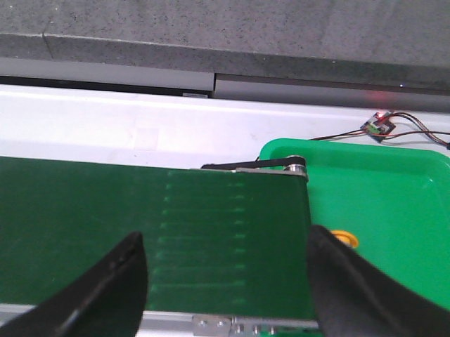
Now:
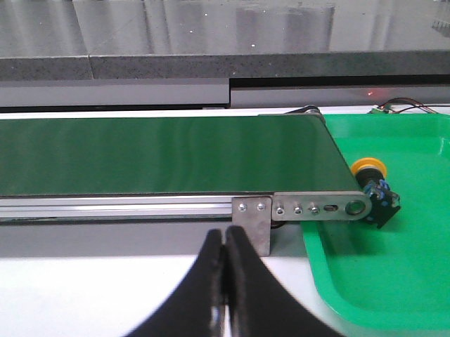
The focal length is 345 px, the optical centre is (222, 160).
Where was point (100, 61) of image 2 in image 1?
[57, 41]
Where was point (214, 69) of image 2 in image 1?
[196, 61]
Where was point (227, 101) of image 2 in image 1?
[211, 89]
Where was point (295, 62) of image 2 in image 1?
[292, 65]
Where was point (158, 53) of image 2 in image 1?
[129, 37]
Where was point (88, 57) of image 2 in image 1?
[42, 36]
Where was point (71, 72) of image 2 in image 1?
[24, 50]
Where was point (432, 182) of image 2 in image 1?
[402, 249]
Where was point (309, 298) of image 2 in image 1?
out of view
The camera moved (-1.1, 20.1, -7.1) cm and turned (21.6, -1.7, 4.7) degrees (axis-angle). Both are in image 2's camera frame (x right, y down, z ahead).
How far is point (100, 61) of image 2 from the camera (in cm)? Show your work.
Match in image 1: (57, 41)
Lens distortion: small
With the camera's turn undone = (57, 41) rotated by (-21.6, 1.7, -4.7) degrees = (73, 188)
Parallax in y = 188 - 61 = 127 px
Pixels from centre = 188 - 160 = 28 px
Depth = (focal length * move down - pixels from centre * move ahead) / parallax = (345 * 20.1 - 28 * (-7.1)) / 127 = (6934.5 - (-198.8)) / 127 = 7133.3 / 127 = 56.2 cm
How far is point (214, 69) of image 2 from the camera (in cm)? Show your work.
Match in image 1: (196, 61)
Lens distortion: small
With the camera's turn undone = (196, 61) rotated by (-21.6, 1.7, -4.7) degrees = (205, 196)
Parallax in y = 196 - 69 = 127 px
Pixels from centre = 196 - 160 = 36 px
Depth = (focal length * move down - pixels from centre * move ahead) / parallax = (345 * 20.1 - 36 * (-7.1)) / 127 = (6934.5 - (-255.6)) / 127 = 7190.1 / 127 = 56.6 cm
